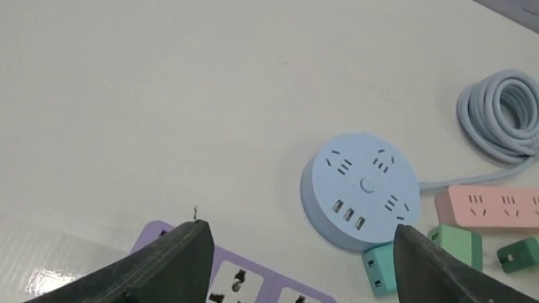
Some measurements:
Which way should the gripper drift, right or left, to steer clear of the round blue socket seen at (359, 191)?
left

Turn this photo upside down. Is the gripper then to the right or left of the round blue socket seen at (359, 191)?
right

